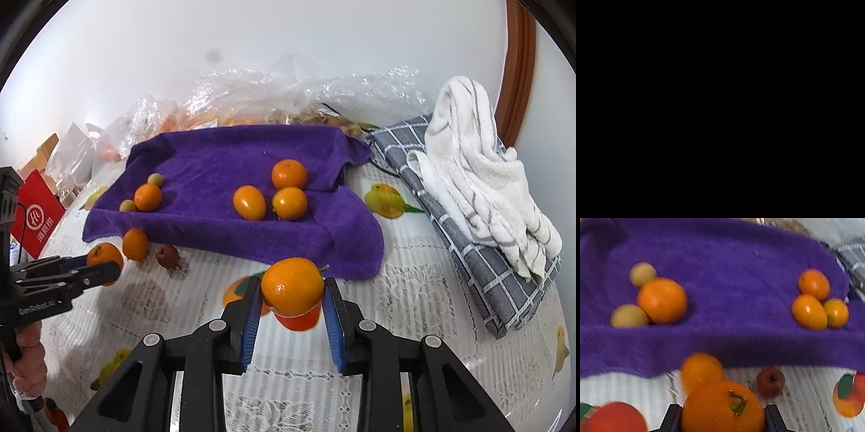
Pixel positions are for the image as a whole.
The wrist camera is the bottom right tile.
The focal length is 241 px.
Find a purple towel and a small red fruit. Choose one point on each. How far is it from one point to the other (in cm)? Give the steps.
Purple towel: at (727, 262), depth ≈ 28.1 cm
Small red fruit: at (771, 382), depth ≈ 17.8 cm
Difference across the image ≈ 13.4 cm
Depth difference = 28.1 − 17.8 = 10.3 cm
Total distance = √(difference across the image² + depth difference²) = √(13.4² + 10.3²) = 16.9 cm
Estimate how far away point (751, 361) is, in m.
0.194
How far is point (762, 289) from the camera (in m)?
0.267
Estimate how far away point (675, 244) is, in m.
0.278
